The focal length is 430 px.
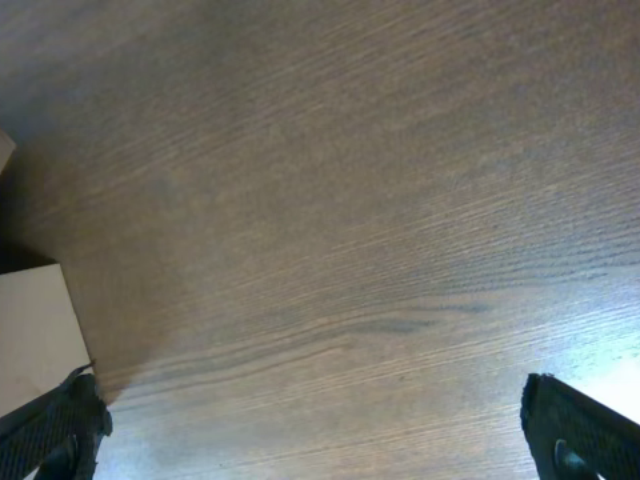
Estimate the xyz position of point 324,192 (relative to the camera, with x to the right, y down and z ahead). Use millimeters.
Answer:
(3, -34, 309)

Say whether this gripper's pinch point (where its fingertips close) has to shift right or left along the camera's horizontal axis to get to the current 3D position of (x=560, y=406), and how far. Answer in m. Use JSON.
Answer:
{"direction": "right", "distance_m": 0.047}

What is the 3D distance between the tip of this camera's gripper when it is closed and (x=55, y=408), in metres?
0.05

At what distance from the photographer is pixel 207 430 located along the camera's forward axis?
355 mm

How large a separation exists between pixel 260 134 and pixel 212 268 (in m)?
0.11

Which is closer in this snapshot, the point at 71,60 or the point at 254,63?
the point at 254,63

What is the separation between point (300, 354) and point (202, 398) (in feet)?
0.31

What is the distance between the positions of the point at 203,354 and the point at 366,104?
0.750 feet

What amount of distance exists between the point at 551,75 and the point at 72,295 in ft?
1.32

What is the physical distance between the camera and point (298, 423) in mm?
336

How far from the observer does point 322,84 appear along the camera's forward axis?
0.987 feet

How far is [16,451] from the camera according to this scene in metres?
0.07

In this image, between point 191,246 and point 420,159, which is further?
point 191,246

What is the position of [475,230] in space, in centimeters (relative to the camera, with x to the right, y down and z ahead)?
(10.4, -0.7, 28.9)

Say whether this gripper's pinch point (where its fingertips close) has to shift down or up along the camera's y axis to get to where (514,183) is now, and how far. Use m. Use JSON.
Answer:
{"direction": "up", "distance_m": 0.071}

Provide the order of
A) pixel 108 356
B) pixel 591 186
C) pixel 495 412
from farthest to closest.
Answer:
pixel 108 356 > pixel 495 412 > pixel 591 186

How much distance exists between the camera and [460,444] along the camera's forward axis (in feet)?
1.01

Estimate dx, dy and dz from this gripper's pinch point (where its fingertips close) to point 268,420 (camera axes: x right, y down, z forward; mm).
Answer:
(-40, 108, 246)

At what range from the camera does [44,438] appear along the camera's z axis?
0.07 m

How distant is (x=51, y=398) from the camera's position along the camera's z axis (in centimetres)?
7.8

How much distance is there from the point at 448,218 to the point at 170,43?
0.24 metres

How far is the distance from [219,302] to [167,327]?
0.05 metres

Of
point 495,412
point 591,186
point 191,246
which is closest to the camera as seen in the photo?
point 591,186

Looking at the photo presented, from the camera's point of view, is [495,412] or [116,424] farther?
[116,424]

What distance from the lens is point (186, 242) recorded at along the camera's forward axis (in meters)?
0.34

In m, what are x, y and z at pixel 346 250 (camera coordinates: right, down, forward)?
(0.018, 0.007, 0.311)

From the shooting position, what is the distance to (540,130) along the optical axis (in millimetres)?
273
